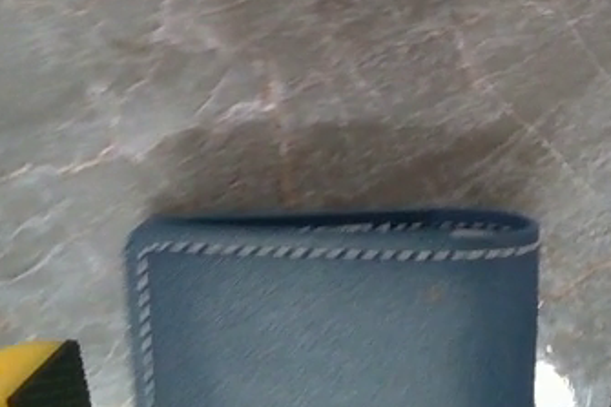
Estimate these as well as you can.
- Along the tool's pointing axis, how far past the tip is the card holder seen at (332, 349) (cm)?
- about 2.4 cm
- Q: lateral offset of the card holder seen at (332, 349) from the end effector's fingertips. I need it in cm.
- 0.3 cm left
